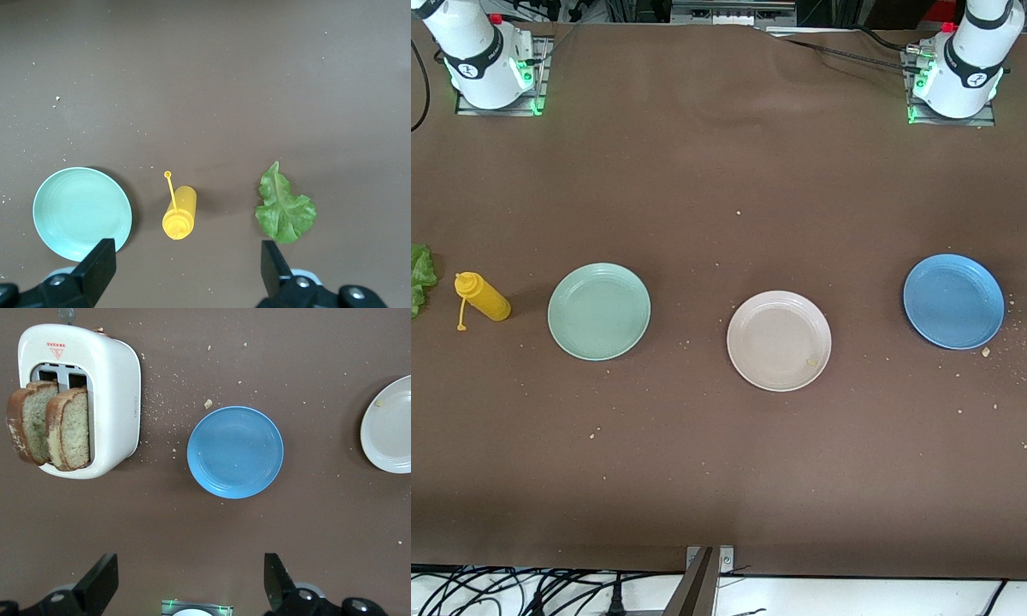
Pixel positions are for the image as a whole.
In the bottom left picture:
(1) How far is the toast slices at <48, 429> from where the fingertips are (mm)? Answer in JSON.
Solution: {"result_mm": 243}
